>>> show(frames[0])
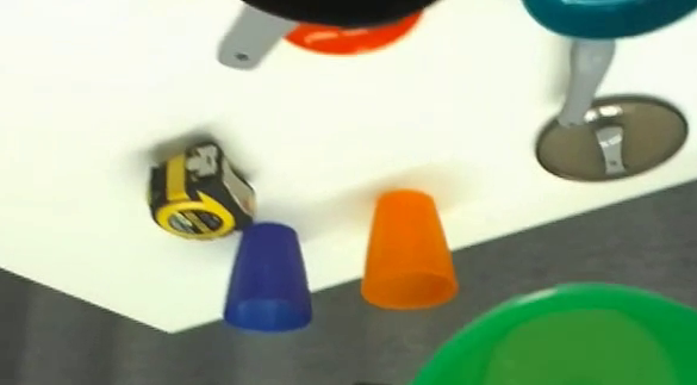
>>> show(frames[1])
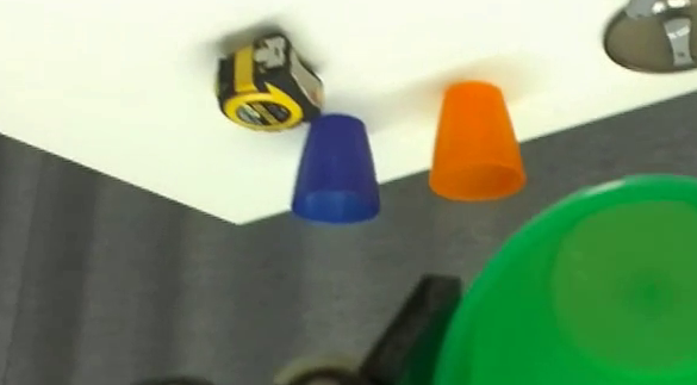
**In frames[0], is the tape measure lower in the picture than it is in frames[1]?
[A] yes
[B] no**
A

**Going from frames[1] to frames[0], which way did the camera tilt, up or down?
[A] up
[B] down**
A

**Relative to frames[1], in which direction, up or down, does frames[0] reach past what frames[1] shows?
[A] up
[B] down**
A

